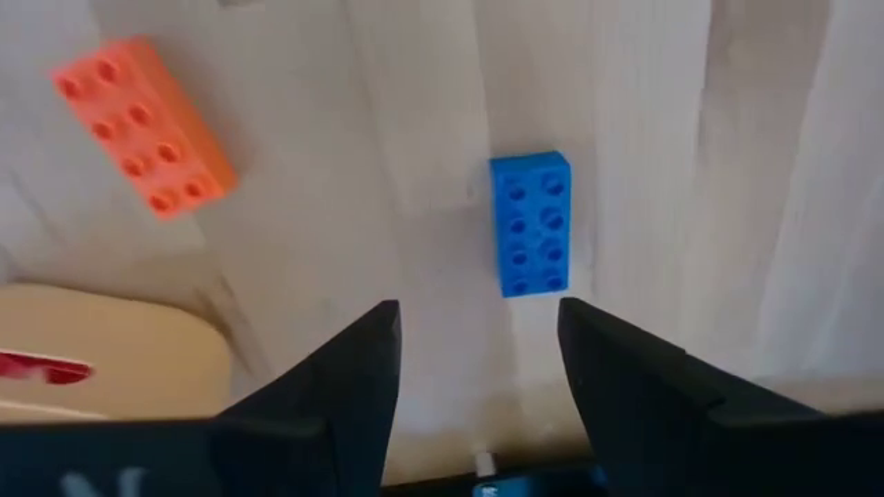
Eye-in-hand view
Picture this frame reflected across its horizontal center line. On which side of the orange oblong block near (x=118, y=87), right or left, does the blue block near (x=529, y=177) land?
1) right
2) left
1) right
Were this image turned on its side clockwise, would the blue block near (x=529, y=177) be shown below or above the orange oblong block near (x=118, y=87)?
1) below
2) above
1) below
